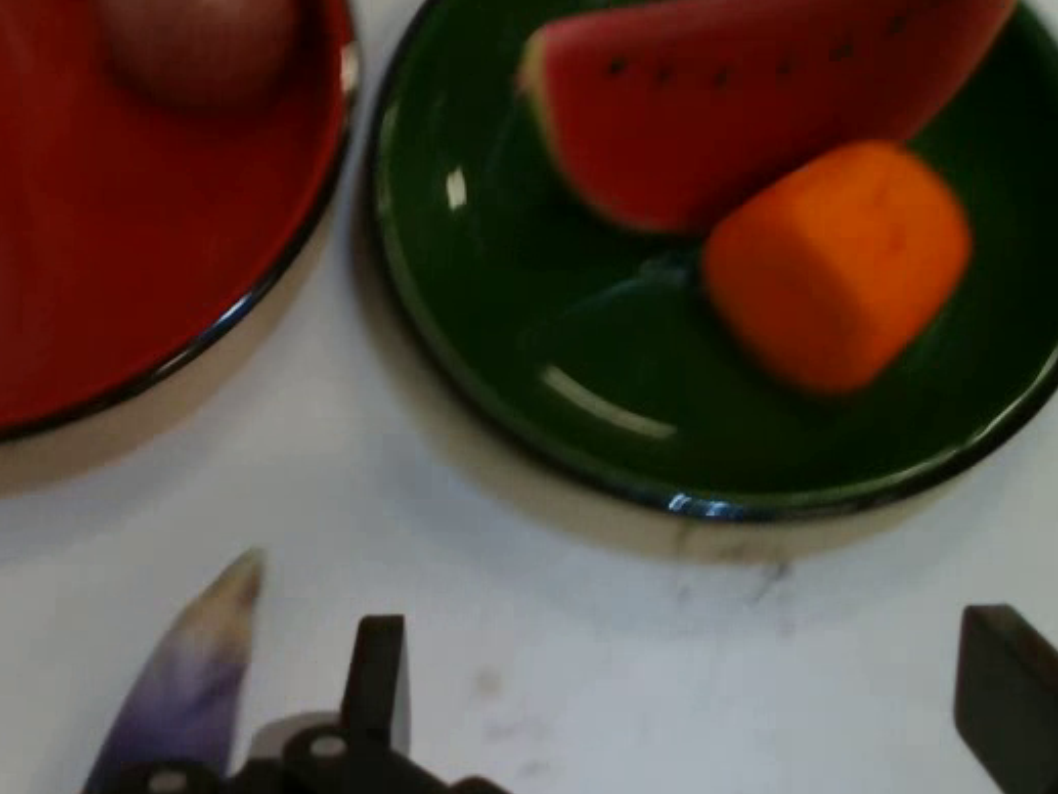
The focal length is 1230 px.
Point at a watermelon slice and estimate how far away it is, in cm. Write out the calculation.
Location: (678, 105)
Edges: (546, 145), (992, 39)
Size in the image = √((992 − 546)² + (145 − 39)²) = 458 px
Physical size ≈ 13.8 cm
Depth = focal length × physical size / size in the image = 1230 × 13.8 / 458 = 37.1 cm
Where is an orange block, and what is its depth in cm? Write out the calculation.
Location: (846, 258)
Edges: (750, 348), (929, 169)
Size in the image = √((929 − 750)² + (348 − 169)²) = 253 px
Physical size ≈ 7.1 cm
Depth = focal length × physical size / size in the image = 1230 × 7.1 / 253 = 34.5 cm
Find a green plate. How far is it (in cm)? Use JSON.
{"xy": [574, 326], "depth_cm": 39.2}
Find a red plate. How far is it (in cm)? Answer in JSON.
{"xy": [27, 240], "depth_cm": 40.2}
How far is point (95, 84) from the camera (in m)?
0.424
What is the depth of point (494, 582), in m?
0.364
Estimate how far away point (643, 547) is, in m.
0.367
